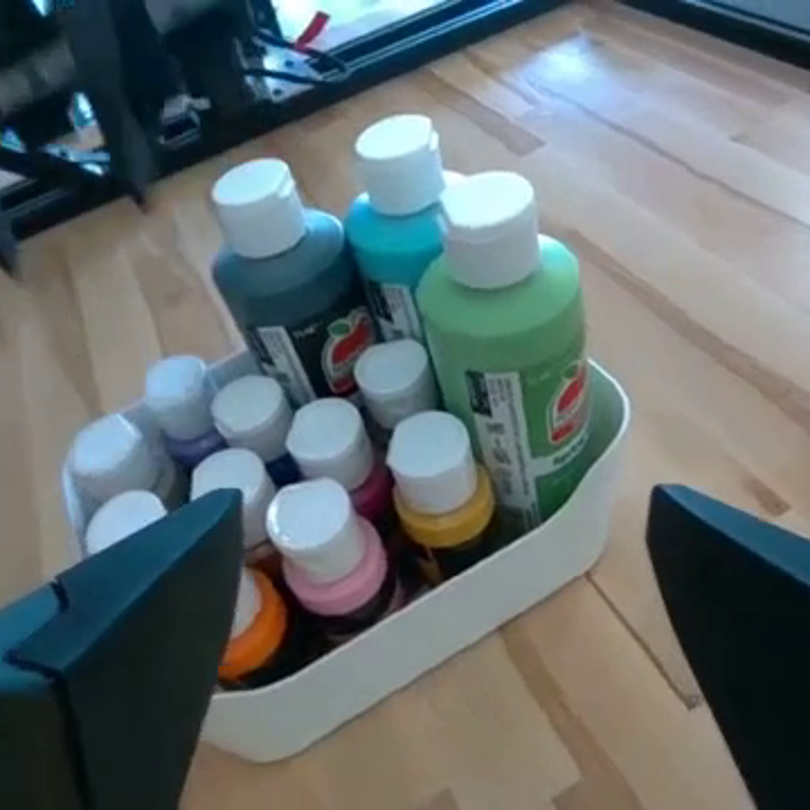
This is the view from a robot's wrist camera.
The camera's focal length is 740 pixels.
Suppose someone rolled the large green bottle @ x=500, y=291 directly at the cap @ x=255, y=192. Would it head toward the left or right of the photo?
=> left
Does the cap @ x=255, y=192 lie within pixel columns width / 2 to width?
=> no
